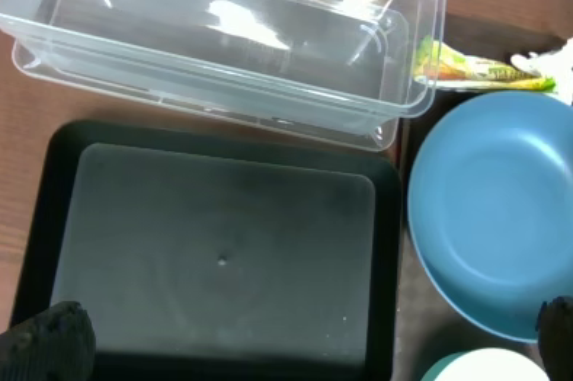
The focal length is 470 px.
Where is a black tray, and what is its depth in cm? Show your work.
Position in the image: (215, 242)
Edges: (28, 247), (395, 292)
Span in pixels = √((395 - 28)² + (292 - 247)²) = 370 px
Physical span ≈ 28.6 cm
Depth = focal length × physical span / span in pixels = 470 × 28.6 / 370 = 36.3 cm
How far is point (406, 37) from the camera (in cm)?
40.2
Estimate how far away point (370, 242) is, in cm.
40.4
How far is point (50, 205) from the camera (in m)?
0.360
